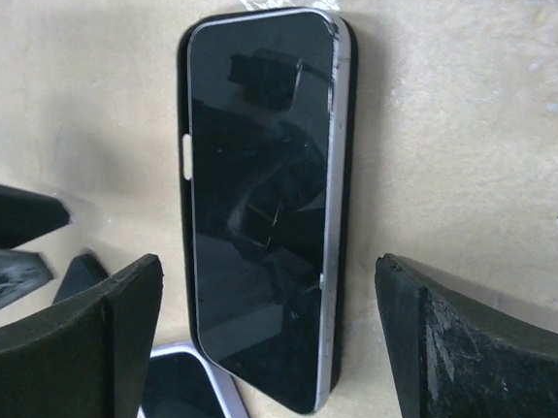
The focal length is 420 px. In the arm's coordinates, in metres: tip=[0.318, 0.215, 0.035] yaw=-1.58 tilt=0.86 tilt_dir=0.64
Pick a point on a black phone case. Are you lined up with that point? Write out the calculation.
Black phone case: pixel (347, 106)
Spot straight below the gripper: (280, 256)
Offset right in the picture: about 0.021 m
Offset up in the picture: about 0.053 m
Picture right, in the arm's axes = (cos(yaw), sin(yaw)) = (cos(-1.58), sin(-1.58)) = (-0.009, -1.000)
Picture up, in the arm's axes = (-sin(yaw), cos(yaw)) = (1.000, -0.009)
Move = offset right * picture right + offset up * picture up = 0.021 * (-0.009, -1.000) + 0.053 * (1.000, -0.009) = (0.053, -0.021) m
Target = tip + move = (0.318, 0.215) + (0.053, -0.021) = (0.371, 0.194) m
Distance to move = sqrt(0.053^2 + (-0.021)^2) = 0.057 m
Lined up (within 0.02 m)? 0.057 >= 0.02, so no
